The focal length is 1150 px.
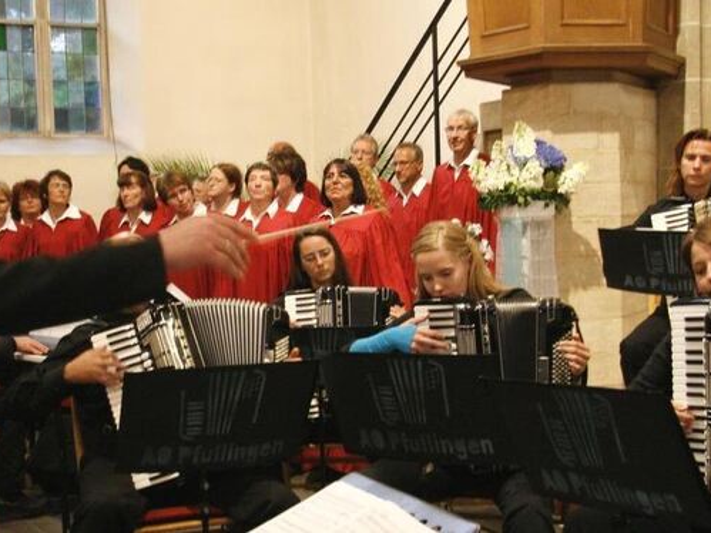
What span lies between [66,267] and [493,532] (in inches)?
133

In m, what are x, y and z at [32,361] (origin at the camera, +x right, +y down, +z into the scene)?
(-1.37, 0.40, 4.87)

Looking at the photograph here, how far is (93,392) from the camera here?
13.4 ft

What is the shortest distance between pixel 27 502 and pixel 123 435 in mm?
2434

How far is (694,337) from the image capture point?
10.4 ft

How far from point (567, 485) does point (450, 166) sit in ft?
15.9

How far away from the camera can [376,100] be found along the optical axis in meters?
11.9

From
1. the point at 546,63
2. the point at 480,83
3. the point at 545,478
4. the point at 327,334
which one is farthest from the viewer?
the point at 480,83

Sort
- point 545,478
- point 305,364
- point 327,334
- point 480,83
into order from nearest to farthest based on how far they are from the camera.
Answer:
point 545,478 → point 305,364 → point 327,334 → point 480,83

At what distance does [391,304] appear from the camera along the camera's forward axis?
500cm

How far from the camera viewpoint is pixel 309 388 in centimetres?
361

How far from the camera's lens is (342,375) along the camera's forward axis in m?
3.62

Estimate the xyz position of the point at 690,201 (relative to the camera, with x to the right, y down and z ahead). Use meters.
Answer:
(1.49, -0.29, 5.12)

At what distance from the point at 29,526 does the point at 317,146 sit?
8206mm

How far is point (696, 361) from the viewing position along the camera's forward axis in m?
3.18

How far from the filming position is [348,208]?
670 centimetres

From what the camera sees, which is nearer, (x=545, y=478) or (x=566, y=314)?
(x=545, y=478)

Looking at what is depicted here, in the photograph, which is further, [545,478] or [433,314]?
[433,314]

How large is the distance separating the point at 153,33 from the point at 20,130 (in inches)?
69.0

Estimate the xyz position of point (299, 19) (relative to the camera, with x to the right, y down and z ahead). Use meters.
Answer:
(-0.63, -2.81, 13.06)

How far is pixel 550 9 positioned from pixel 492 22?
0.44m

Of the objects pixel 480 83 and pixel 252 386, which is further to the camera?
pixel 480 83

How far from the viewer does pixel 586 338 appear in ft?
22.9
